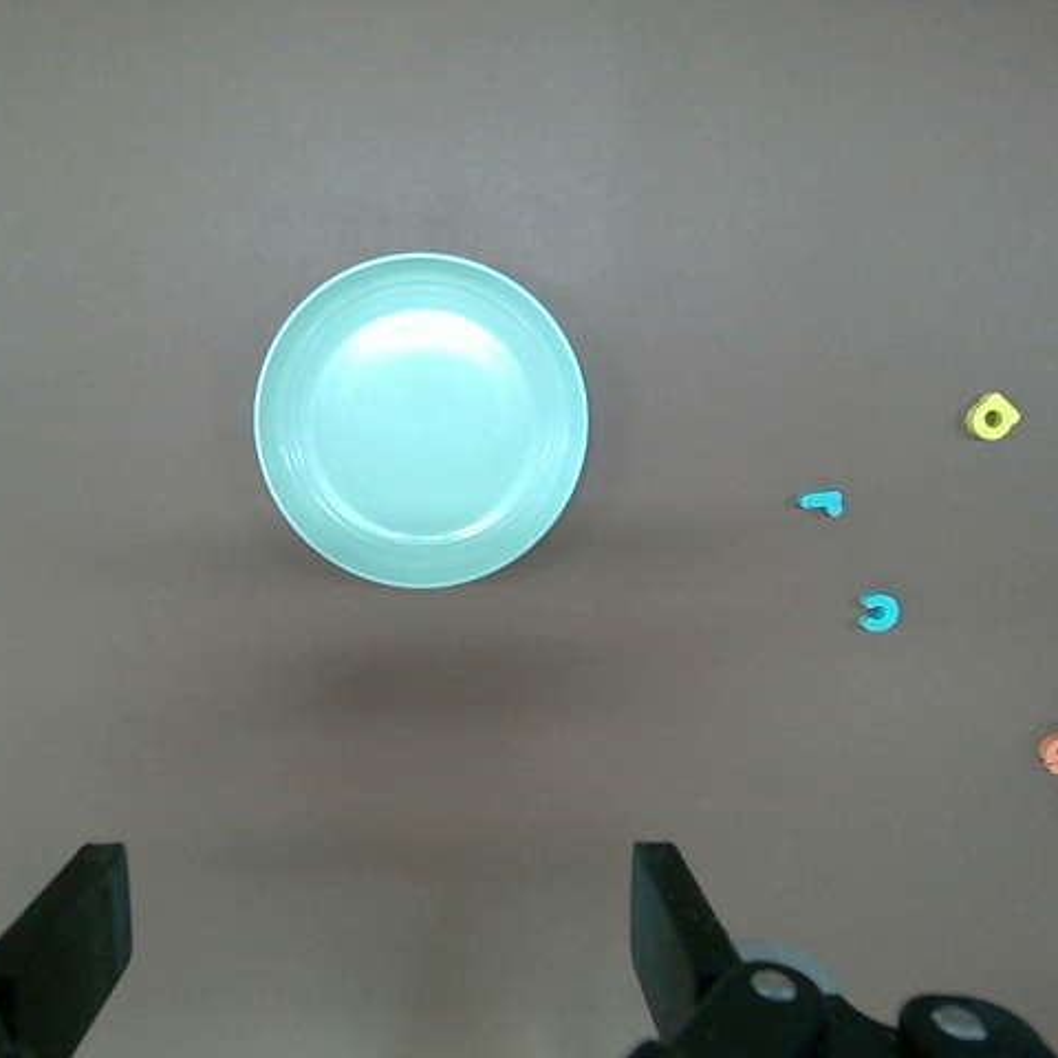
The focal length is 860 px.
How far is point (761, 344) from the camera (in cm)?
51.7
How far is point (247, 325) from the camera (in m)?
0.52
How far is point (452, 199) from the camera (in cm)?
50.5
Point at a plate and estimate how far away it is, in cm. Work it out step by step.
Position in the image: (422, 395)
Edge pixels: (303, 302), (538, 537)
Apparent span = sqrt((538 - 303)^2 + (537 - 302)^2) = 332 px
Actual span: about 19.7 cm
Depth = focal length * actual span / apparent span = 860 * 19.7 / 332 = 51.0 cm
